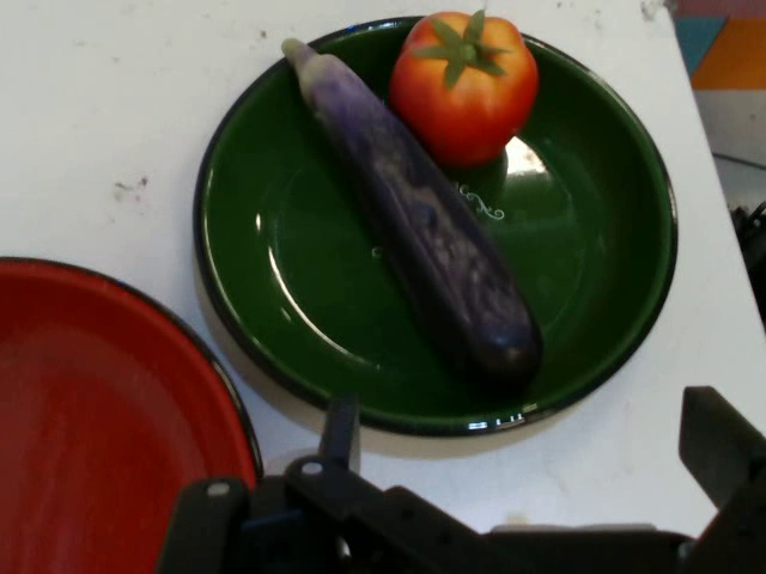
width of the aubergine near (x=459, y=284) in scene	4.4 centimetres
